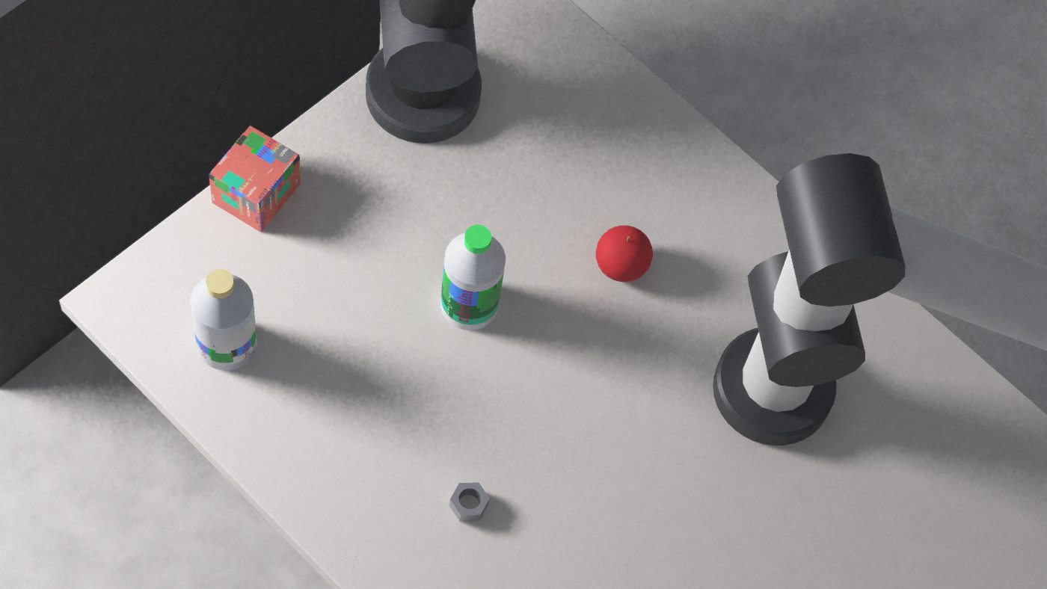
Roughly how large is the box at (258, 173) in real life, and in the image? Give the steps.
Actual span ~ 10.3 cm
Edge pixels: (228, 211), (282, 144)
Span in pixels = sqrt((282 - 228)**2 + (211 - 144)**2) = 86 px
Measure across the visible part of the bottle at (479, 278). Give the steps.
Actual span ~ 6.8 cm
Edge pixels: (442, 273), (502, 281)
Span in pixels = sqrt((502 - 442)**2 + (281 - 273)**2) = 61 px
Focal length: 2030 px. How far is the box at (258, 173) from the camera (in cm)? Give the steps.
Depth = focal length * actual span / span in pixels = 2030 * 10.3 / 86 = 243.1 cm
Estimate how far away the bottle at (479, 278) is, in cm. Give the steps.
Depth = focal length * actual span / span in pixels = 2030 * 6.8 / 61 = 226.3 cm
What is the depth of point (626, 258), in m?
2.377
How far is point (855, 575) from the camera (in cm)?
228.2
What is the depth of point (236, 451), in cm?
229.0
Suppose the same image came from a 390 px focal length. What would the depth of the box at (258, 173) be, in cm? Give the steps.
Depth = focal length * actual span / span in pixels = 390 * 10.3 / 86 = 46.7 cm
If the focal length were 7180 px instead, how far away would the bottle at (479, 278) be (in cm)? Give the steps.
Depth = focal length * actual span / span in pixels = 7180 * 6.8 / 61 = 800.4 cm
